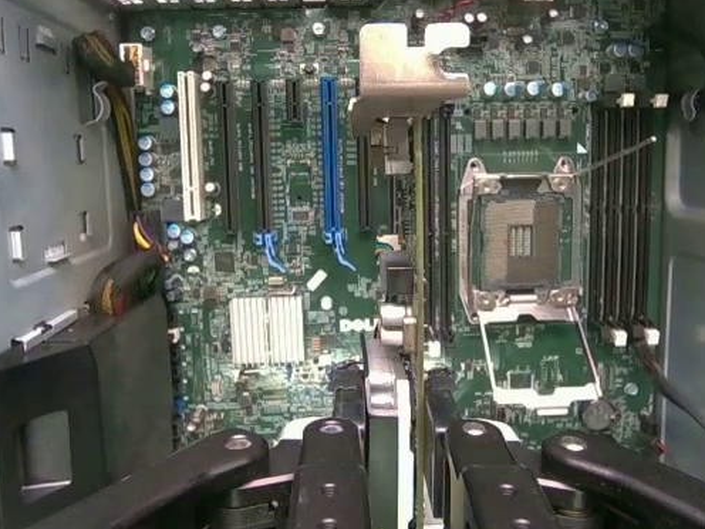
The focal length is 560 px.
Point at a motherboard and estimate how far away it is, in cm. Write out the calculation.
Location: (292, 209)
Edge pixels: (143, 203), (659, 208)
Size in pixels = sqrt((659 - 143)^2 + (208 - 203)^2) = 516 px
Physical size: about 31.7 cm
Distance from the camera = focal length * physical size / size in pixels = 560 * 31.7 / 516 = 34.4 cm
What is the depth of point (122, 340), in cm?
25.9
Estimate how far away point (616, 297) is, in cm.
35.0
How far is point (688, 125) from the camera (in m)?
0.33
